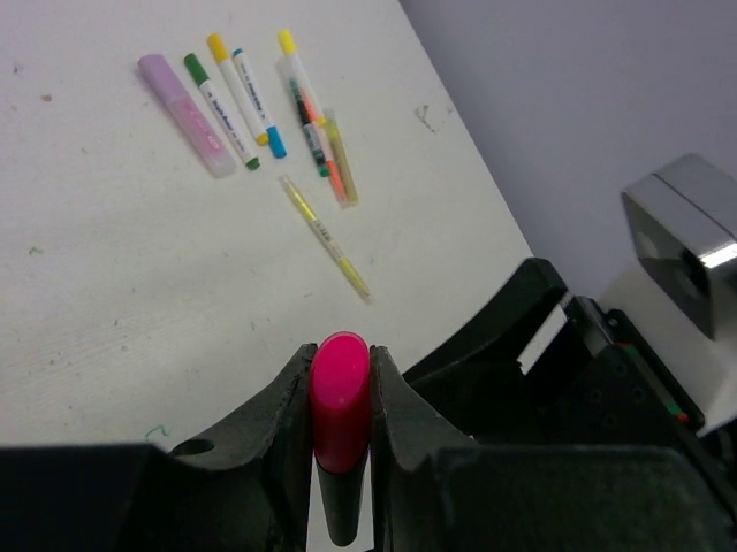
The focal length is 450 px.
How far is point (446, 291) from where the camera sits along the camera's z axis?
1.739ft

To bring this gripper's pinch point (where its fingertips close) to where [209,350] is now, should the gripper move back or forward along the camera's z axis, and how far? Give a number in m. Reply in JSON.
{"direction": "forward", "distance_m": 0.195}

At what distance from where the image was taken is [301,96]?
1.586ft

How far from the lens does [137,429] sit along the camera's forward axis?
298mm

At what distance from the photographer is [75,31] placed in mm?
366

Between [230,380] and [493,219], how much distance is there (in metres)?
0.443

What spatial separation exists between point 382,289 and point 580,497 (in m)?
0.440

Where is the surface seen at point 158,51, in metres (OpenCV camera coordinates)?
(-0.199, -0.210, 0.407)

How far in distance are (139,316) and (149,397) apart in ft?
0.190

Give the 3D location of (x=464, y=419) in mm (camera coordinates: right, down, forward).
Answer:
(41, 64, 205)

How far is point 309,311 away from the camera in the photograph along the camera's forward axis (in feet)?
1.342

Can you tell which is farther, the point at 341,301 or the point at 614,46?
the point at 614,46

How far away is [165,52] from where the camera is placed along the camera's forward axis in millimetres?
411

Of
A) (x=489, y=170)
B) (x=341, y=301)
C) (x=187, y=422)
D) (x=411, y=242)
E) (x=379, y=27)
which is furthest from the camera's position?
(x=489, y=170)

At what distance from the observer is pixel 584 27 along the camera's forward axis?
1.949 ft

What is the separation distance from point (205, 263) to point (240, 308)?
46 millimetres

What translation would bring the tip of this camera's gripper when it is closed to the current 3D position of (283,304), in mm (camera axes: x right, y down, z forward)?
(-72, -3, 247)

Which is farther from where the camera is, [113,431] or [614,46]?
[614,46]

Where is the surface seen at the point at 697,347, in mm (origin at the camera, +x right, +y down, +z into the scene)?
(106, 23, 147)

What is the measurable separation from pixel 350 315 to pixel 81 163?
25.3 centimetres

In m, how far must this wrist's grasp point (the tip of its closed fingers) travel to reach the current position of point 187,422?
0.224

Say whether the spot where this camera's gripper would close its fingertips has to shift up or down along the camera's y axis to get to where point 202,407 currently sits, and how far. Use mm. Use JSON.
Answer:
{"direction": "down", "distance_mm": 69}

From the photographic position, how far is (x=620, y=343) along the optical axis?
0.160m

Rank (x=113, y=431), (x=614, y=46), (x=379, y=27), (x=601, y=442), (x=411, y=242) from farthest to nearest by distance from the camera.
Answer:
(x=379, y=27)
(x=614, y=46)
(x=411, y=242)
(x=113, y=431)
(x=601, y=442)

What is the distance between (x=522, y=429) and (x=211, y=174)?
0.333m

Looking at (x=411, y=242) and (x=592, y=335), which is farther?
(x=411, y=242)

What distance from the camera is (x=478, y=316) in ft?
0.631
